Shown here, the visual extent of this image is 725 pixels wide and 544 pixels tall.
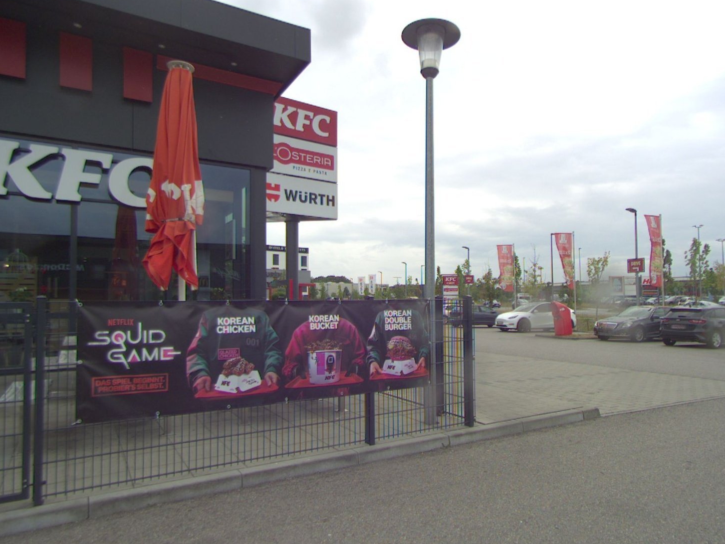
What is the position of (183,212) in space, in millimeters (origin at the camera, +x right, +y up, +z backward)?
(-2246, 714, -6253)

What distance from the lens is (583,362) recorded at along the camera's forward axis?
36.1 feet

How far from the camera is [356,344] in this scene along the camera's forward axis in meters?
4.35

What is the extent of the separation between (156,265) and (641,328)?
19674mm

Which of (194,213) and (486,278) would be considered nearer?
(194,213)

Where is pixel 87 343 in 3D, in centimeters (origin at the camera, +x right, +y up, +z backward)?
(-185, -46, -335)

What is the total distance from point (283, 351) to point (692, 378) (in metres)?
8.06

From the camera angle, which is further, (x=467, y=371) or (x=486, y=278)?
(x=486, y=278)

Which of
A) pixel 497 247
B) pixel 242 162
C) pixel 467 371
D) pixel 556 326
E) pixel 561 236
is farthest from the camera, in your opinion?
pixel 497 247

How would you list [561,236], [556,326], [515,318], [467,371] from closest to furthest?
[467,371], [556,326], [515,318], [561,236]

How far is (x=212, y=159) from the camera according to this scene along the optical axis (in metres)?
10.5

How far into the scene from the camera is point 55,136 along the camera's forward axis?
30.1 ft

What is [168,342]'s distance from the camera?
3576 mm

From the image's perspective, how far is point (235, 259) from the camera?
62790mm

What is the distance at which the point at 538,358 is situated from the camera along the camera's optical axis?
11.5 meters

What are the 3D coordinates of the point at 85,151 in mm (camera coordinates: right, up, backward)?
(-5092, 2120, -9208)

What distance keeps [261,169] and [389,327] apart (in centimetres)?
755

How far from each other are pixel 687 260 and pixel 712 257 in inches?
1456

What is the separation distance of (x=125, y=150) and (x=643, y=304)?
60.4 m

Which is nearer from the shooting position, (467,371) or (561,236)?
(467,371)

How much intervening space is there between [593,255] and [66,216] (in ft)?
101

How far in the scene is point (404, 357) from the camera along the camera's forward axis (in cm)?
455

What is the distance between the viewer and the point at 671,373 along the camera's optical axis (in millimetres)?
9259
